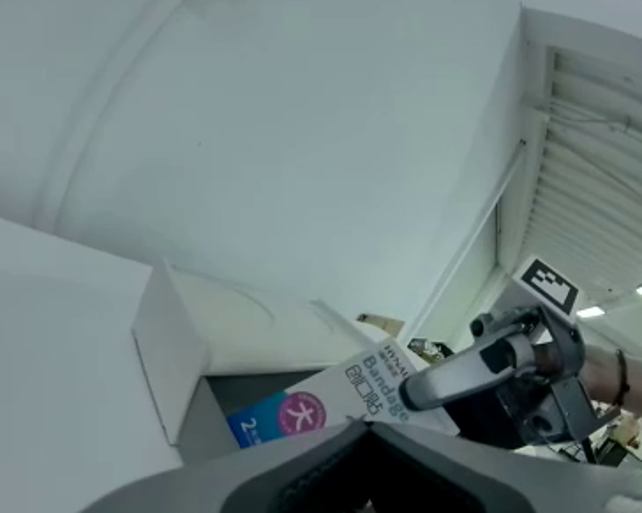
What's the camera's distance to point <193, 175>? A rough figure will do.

0.47 meters

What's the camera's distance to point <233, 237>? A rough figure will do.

0.59 meters

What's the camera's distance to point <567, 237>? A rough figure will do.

2.59 meters

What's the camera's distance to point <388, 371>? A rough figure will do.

0.16 meters

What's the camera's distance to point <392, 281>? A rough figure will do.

1.26 meters

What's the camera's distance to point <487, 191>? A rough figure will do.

1.69 meters

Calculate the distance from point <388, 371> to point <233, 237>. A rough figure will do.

0.51 meters

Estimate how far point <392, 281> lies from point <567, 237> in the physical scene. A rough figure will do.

3.13 meters

